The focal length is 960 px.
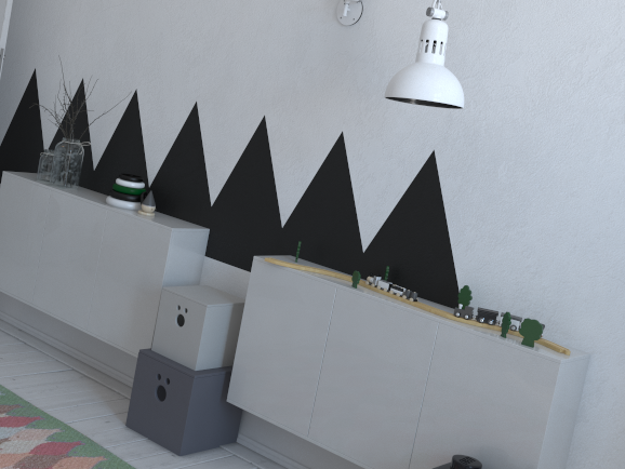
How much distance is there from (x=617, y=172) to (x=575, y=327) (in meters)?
0.40

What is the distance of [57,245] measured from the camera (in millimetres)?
3435

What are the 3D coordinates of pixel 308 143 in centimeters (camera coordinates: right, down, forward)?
(-1, -28, 297)

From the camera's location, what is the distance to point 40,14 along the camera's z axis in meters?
3.80

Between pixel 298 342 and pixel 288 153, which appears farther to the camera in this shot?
pixel 288 153

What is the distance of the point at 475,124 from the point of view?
2.63 metres

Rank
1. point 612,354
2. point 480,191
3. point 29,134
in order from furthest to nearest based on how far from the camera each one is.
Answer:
point 29,134 → point 480,191 → point 612,354

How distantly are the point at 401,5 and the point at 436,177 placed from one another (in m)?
0.51

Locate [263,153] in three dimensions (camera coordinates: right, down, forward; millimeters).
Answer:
(-159, -260, 3079)

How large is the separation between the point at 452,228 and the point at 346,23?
0.71m

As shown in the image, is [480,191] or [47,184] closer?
[480,191]

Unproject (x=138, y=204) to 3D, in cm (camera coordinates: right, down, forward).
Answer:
(-60, -10, 330)

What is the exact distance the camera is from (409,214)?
2752mm

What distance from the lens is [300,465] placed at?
2.94 metres

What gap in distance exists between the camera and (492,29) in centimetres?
260

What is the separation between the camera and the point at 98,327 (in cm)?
329

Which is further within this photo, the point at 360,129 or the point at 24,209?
the point at 24,209

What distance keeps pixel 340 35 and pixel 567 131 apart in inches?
30.8

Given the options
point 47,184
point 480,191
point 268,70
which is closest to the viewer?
point 480,191

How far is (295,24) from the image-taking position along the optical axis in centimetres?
300

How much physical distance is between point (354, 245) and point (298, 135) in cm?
40

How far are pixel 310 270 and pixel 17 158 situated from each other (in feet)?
5.51

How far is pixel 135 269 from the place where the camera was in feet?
10.4
